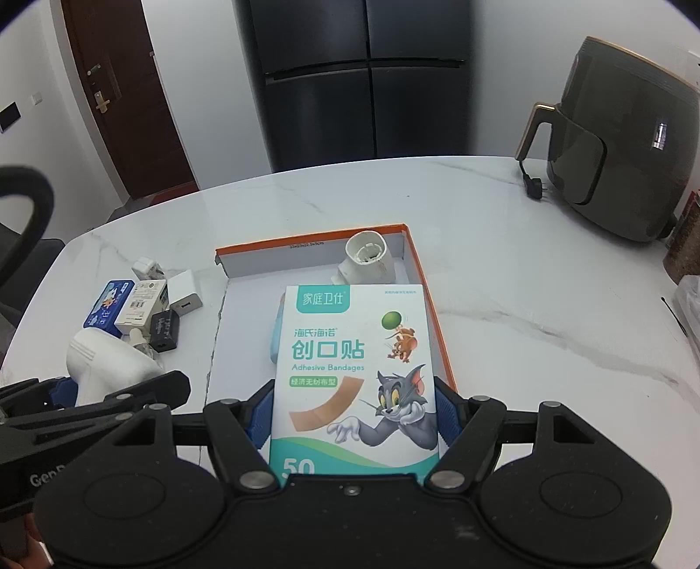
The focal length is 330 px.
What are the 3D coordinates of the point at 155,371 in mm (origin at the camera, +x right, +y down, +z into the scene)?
(-105, 34, 149)

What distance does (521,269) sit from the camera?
0.376 meters

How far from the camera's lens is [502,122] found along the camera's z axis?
3.300 ft

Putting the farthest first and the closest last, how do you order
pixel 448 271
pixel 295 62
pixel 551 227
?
1. pixel 295 62
2. pixel 551 227
3. pixel 448 271

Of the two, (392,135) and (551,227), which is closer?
(551,227)

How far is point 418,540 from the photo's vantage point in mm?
41

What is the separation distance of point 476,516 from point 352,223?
1.452 feet

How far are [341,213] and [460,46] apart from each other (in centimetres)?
111.1

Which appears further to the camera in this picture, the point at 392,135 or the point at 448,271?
the point at 392,135

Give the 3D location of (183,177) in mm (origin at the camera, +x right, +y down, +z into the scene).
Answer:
(-1263, -970, 2077)

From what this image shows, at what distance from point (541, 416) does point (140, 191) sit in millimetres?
2823

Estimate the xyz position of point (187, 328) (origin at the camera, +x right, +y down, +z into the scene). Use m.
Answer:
(-0.201, 0.026, 0.363)

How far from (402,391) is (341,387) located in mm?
24

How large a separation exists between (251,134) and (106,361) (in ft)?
4.256

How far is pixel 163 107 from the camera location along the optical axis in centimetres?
162.5

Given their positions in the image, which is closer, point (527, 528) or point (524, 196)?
point (527, 528)

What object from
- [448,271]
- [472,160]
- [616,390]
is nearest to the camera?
[616,390]

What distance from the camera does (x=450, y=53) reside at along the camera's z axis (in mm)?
969

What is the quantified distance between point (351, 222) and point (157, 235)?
355mm

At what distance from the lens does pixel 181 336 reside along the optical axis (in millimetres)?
357

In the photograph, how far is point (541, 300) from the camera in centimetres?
34.3

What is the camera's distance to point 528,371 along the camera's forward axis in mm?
290

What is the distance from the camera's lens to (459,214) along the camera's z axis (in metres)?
0.456
